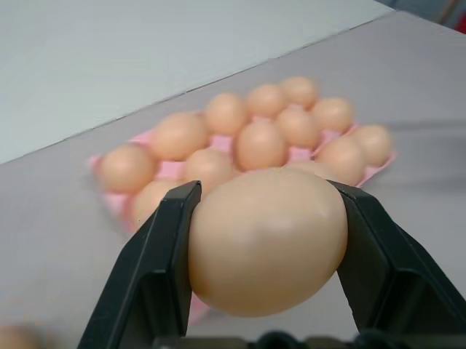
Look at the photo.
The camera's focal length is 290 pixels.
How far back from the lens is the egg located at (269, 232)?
71 millimeters
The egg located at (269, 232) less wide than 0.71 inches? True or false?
false
